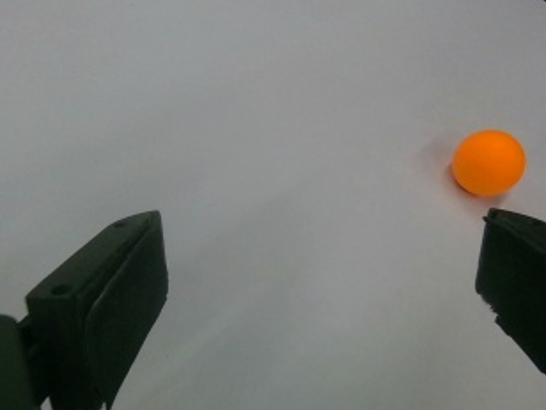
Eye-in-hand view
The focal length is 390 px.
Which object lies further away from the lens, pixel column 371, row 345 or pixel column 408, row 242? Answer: Of pixel column 371, row 345 and pixel column 408, row 242, the one sitting further away is pixel column 408, row 242.
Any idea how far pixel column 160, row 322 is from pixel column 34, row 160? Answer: The distance of pixel column 160, row 322 from pixel column 34, row 160 is about 10.7cm.
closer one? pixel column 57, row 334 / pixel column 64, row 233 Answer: Of pixel column 57, row 334 and pixel column 64, row 233, the one in front from the camera's view is pixel column 57, row 334.
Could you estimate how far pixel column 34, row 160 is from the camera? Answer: The range from the camera to pixel column 34, row 160 is 19.7cm.
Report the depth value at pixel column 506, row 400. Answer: The depth of pixel column 506, row 400 is 17.5cm.
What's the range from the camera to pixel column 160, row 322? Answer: The z-distance from the camera to pixel column 160, row 322 is 16.7cm.
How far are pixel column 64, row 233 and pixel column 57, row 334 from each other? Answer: Taking depth into account, pixel column 64, row 233 and pixel column 57, row 334 are 13.1cm apart.
